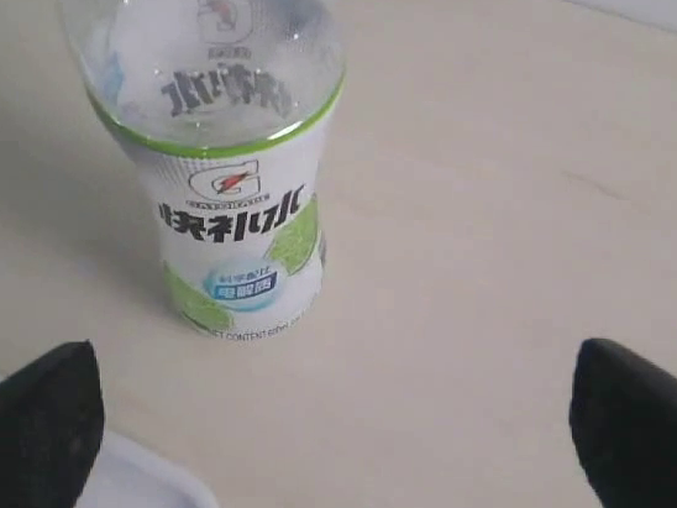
| further back: the point at (659,273) or the point at (243,118) | point at (659,273) |
| the point at (358,139) → the point at (243,118) length (millimetres) | 185 |
| nearer to lens (the point at (483,165) / the point at (171,409)) | point at (171,409) |
| the point at (358,139) z-depth (millimetres) | 341 |
| camera-to-point at (75,166) distance (millimetres) | 322 |
| the point at (388,198) depth (millimetres) | 324 |
